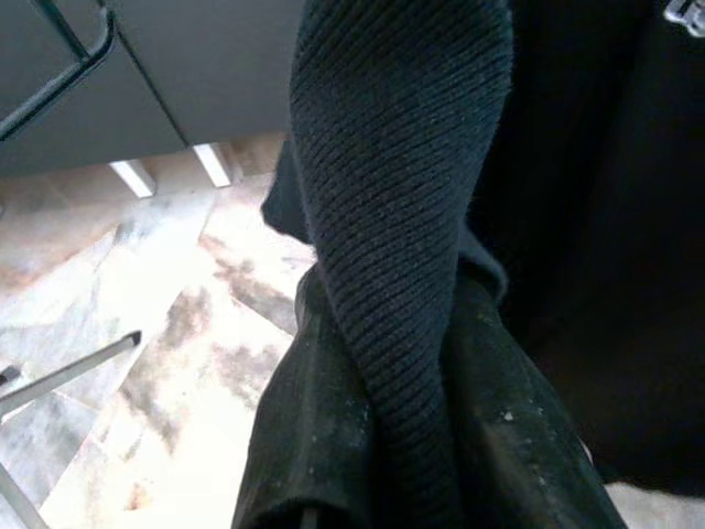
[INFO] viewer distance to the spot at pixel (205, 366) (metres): 0.834
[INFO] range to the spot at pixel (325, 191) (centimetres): 6.2
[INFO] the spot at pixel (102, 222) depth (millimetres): 1050
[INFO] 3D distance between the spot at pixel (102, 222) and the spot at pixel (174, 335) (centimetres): 38.4
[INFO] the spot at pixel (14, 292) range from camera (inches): 38.8
